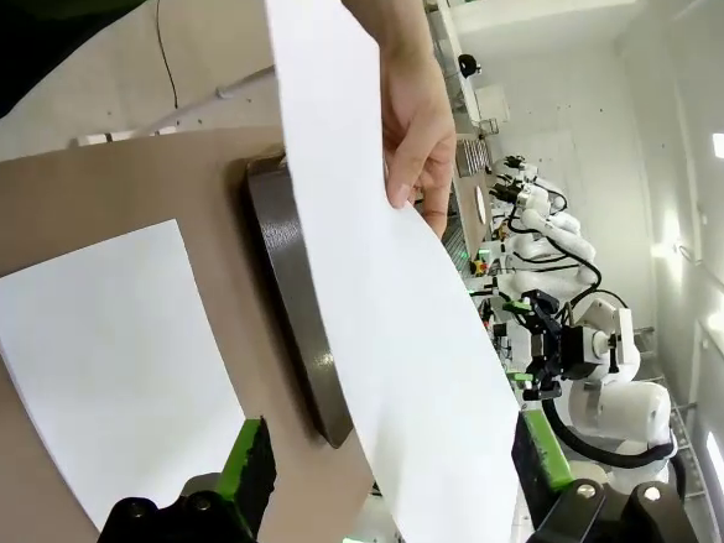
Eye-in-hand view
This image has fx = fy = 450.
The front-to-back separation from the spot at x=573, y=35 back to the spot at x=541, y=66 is 53cm.
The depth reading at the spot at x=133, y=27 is 137cm.
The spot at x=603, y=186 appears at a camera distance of 422cm.
